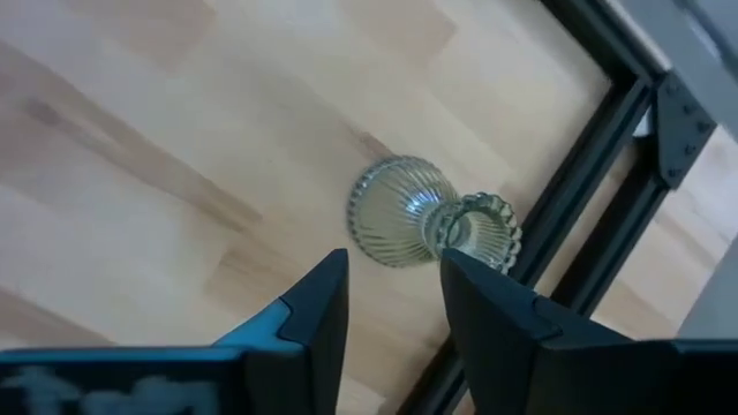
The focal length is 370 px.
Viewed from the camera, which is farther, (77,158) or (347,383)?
(347,383)

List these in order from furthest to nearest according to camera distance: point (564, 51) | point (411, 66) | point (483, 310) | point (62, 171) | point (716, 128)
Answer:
point (716, 128) > point (564, 51) > point (411, 66) > point (62, 171) > point (483, 310)

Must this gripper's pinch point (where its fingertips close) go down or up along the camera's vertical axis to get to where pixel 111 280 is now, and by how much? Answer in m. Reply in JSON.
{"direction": "down", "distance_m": 0.021}

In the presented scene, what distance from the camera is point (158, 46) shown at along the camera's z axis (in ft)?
0.62

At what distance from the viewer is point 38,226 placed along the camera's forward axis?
7.19 inches

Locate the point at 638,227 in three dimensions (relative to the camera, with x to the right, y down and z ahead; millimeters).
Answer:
(190, 16, 260)

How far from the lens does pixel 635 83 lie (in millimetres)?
251

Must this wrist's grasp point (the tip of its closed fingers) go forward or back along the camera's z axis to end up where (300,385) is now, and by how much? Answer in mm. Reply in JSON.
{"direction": "back", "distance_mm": 57}

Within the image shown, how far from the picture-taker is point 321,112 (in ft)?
0.70

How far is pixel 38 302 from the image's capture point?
18.6cm

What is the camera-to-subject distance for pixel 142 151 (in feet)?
0.63

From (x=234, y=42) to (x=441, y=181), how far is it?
0.462 feet

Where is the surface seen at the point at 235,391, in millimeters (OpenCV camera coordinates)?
(-12, 17, 34)

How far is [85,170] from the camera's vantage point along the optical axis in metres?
0.18

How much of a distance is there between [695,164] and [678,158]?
3.1cm

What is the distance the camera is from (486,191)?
0.25 metres

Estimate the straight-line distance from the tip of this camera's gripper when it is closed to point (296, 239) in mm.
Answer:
119

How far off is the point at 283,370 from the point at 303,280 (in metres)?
0.04

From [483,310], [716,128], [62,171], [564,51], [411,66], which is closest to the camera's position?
[483,310]

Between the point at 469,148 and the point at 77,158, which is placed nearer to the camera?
the point at 77,158

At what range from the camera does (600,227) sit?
264mm

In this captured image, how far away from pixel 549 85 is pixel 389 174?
128 millimetres

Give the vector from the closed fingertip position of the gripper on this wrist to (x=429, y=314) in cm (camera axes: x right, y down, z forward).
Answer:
(3.0, 5.2, 13.5)

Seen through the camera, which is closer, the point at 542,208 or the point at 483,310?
the point at 483,310

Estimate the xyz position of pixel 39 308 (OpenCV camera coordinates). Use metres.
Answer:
(-0.164, 0.052, 0.186)

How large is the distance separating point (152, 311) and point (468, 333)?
0.18 metres

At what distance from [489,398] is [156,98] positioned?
0.653 ft
